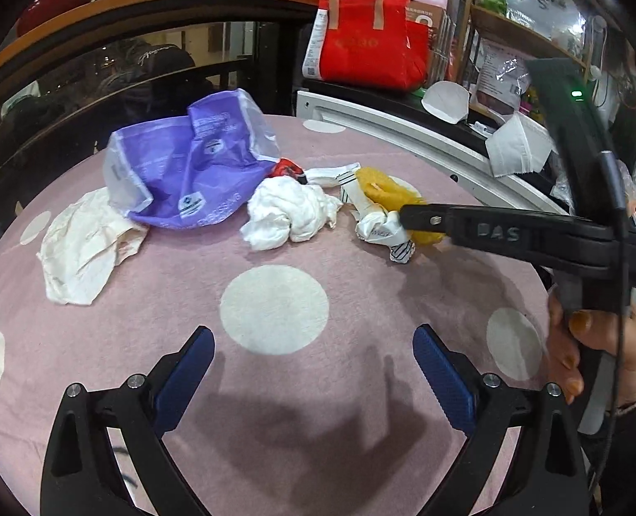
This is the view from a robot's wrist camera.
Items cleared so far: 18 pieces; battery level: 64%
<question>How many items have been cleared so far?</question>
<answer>So far, 18 pieces have been cleared.</answer>
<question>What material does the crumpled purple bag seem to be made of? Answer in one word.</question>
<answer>Plastic</answer>
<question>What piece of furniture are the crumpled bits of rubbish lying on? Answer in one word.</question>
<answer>Table</answer>
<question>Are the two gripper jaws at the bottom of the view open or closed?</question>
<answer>The two gripper jaws are open, with a wide gap between them.</answer>
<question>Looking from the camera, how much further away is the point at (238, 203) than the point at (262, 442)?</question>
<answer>About 7.8cm</answer>
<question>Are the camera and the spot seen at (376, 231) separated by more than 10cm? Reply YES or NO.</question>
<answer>YES</answer>
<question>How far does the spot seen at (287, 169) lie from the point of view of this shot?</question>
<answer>About 22.0cm</answer>
